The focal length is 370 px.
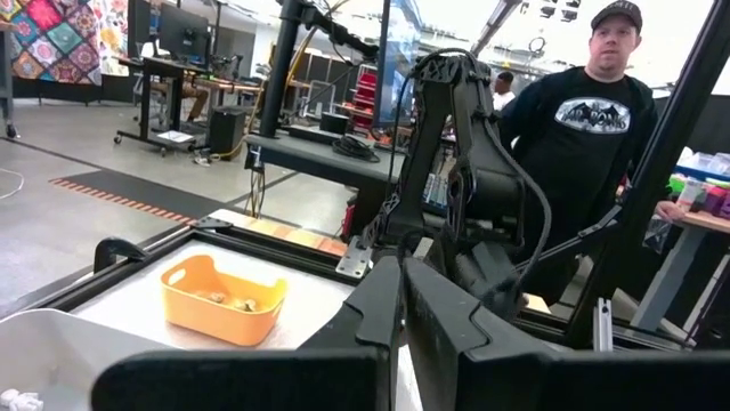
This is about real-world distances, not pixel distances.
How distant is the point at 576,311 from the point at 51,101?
6.278 m

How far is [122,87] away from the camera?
5.346m

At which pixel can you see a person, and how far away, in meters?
[584, 136], 1.216 meters

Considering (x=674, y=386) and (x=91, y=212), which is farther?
(x=91, y=212)

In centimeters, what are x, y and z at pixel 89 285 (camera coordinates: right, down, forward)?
(-36.7, 10.2, 48.1)

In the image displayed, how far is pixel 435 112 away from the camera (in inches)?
22.40

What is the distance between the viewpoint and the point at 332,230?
2.995 m

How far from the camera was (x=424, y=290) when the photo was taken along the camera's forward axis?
0.082 meters

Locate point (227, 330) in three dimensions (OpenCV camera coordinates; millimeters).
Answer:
(-173, 150, 453)

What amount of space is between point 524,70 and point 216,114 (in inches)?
146.87

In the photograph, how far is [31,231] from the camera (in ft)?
6.793

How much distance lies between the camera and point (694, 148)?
8.253 ft

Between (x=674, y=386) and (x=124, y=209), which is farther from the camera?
(x=124, y=209)

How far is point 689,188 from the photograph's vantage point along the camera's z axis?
176.1 cm

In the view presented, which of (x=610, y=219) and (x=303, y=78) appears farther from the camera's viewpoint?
(x=303, y=78)

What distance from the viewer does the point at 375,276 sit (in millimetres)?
90

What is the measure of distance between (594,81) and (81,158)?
12.895 feet

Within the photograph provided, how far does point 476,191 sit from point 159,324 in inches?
16.50
